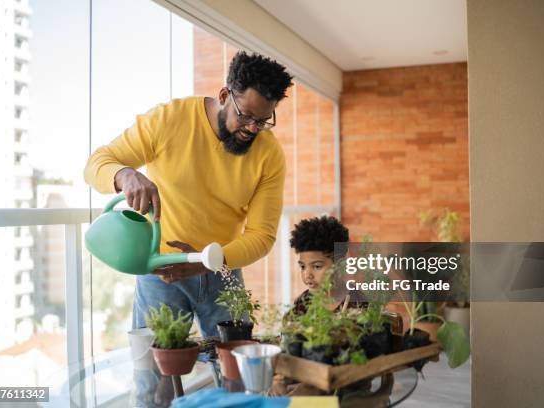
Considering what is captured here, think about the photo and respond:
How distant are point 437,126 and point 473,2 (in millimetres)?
2873

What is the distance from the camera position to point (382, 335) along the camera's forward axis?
4.04ft

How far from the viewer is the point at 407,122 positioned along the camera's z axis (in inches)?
205

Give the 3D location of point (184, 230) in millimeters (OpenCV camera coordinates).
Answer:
(-272, 82, 1835)

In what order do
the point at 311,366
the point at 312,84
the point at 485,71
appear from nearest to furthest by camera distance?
the point at 311,366, the point at 485,71, the point at 312,84

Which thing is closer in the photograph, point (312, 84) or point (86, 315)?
point (86, 315)

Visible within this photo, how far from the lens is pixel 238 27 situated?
3.16 m

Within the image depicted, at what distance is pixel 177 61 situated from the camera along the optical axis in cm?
287

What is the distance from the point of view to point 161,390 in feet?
4.04

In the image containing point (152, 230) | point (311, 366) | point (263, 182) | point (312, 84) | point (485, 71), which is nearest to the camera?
point (311, 366)

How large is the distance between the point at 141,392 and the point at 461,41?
155 inches

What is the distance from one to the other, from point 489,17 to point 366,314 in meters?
1.57

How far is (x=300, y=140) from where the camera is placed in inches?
205

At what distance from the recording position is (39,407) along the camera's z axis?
143 cm

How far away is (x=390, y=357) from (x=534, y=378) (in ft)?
4.40

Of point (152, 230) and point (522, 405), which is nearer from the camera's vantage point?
point (152, 230)

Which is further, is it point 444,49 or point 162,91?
point 444,49

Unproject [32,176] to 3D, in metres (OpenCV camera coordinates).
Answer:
(-0.80, -0.09, 1.97)

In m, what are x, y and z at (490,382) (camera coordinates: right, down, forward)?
(0.86, 0.71, 2.32)

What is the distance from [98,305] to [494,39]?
1.97 metres

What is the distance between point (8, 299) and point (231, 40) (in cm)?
186

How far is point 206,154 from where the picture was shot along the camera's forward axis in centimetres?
186

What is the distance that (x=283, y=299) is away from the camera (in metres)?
4.63
